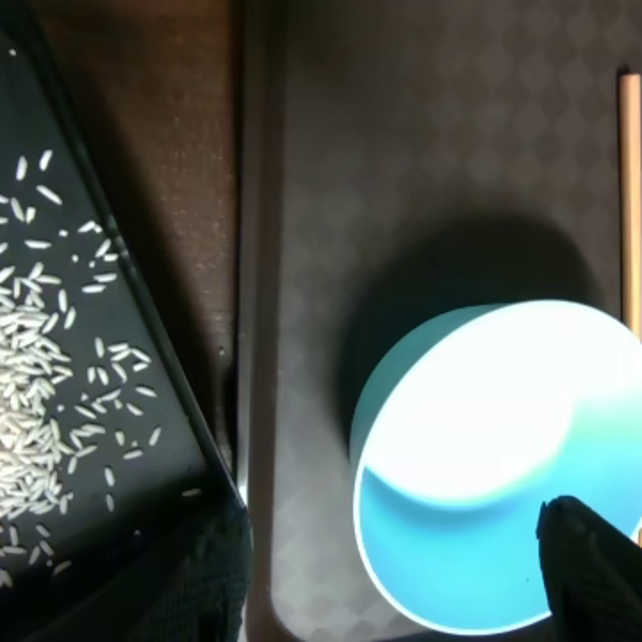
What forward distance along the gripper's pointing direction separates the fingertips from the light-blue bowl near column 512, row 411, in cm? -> 12.8 cm
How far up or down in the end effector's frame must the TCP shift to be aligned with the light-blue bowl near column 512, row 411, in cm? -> down: 6.6 cm
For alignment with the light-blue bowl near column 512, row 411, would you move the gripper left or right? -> right
